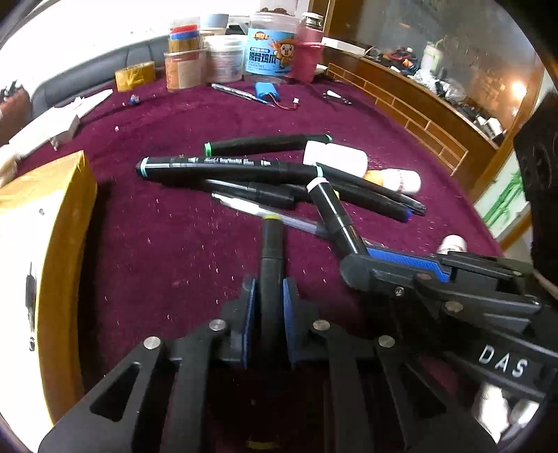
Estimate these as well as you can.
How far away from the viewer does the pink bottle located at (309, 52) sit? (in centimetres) 33.8 cm
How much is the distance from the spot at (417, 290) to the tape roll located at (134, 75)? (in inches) 23.4 in
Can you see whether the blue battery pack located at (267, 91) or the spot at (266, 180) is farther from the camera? the blue battery pack located at (267, 91)
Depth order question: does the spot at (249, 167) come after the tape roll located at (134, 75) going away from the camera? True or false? false
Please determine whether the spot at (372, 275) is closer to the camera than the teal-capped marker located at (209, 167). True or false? true
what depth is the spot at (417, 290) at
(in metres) 0.069 m
